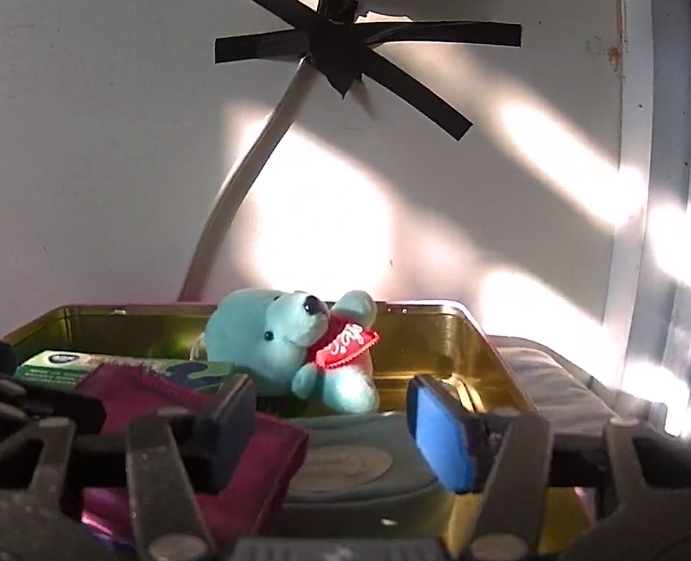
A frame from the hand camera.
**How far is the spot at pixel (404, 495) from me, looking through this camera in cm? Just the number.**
21.5

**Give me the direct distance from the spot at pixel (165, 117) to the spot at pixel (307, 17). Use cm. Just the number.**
12.6

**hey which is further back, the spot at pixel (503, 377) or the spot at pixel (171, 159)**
spot at pixel (171, 159)

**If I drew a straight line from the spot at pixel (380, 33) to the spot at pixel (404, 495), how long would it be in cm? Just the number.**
31.3

